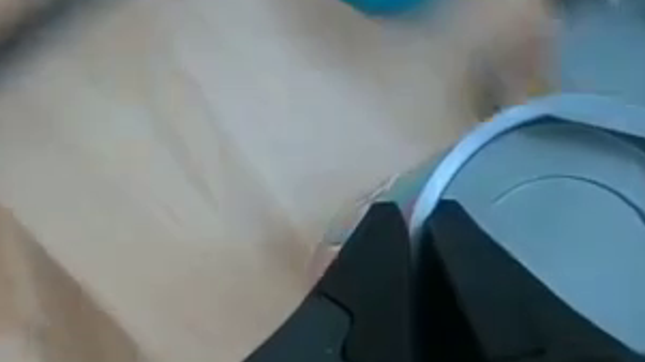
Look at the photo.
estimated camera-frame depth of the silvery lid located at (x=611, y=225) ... 120 millimetres.
